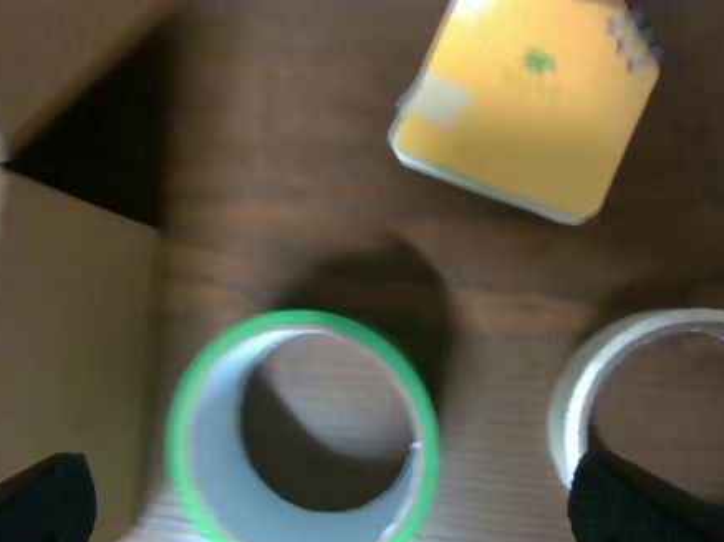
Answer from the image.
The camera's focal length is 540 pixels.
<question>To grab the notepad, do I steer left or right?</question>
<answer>right</answer>
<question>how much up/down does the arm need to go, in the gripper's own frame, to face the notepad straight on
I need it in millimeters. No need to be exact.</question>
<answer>up 53</answer>
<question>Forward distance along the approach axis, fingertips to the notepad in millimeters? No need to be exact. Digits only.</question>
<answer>135</answer>
